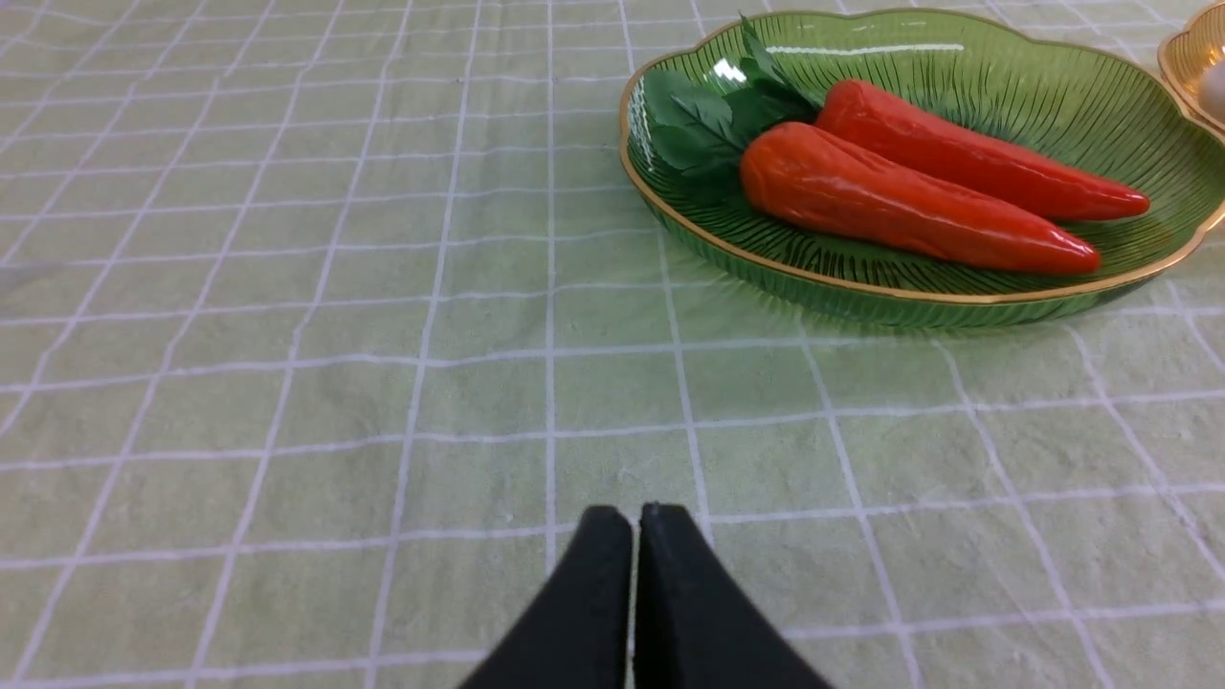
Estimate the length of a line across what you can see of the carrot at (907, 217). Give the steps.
Real size ~ 13.1 cm
Endpoints: (743, 152), (1052, 274)
Size in pixels = sqrt((1052 - 743)**2 + (274 - 152)**2) = 332 px
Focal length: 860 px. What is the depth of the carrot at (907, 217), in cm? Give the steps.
Distance from the camera = focal length * real size / size in pixels = 860 * 13.1 / 332 = 33.9 cm
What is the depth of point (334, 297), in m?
0.350
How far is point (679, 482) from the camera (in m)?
0.275
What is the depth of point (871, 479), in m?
0.274
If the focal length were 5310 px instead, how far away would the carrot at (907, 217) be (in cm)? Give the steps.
Distance from the camera = focal length * real size / size in pixels = 5310 * 13.1 / 332 = 209.5 cm
